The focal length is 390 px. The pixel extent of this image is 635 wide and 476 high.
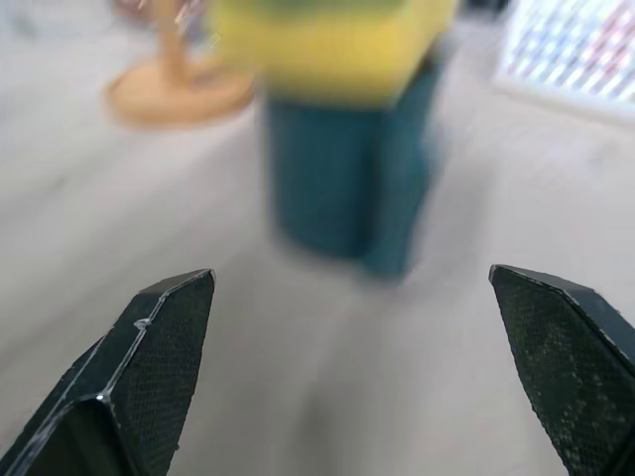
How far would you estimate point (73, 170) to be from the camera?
24.4 cm

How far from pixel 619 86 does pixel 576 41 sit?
5.1 centimetres

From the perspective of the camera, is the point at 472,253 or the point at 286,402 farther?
the point at 472,253

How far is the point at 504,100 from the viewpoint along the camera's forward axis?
0.31 m

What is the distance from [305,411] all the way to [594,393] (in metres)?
0.09

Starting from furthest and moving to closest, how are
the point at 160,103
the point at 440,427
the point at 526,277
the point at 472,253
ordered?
the point at 160,103
the point at 472,253
the point at 440,427
the point at 526,277

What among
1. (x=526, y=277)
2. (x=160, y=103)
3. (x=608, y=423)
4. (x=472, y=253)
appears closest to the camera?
(x=608, y=423)

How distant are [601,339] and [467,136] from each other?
233 millimetres

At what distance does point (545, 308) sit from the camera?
79 mm

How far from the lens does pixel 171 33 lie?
0.938ft

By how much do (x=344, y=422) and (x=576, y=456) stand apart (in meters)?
0.07

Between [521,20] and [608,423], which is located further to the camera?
[521,20]

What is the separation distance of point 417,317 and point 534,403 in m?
0.08

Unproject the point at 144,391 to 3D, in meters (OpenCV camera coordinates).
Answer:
(-0.028, 0.025, 0.064)

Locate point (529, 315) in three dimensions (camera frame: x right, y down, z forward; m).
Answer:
(0.047, 0.017, 0.084)

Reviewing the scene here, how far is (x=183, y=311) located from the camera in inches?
3.19

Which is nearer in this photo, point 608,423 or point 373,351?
point 608,423

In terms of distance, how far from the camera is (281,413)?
0.13 metres

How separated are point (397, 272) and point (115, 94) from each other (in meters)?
0.25

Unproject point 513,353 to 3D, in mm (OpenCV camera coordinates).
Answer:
(47, 27, 91)

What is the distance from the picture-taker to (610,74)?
0.31 metres

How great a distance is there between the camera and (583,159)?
0.25 meters

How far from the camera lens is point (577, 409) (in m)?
0.07
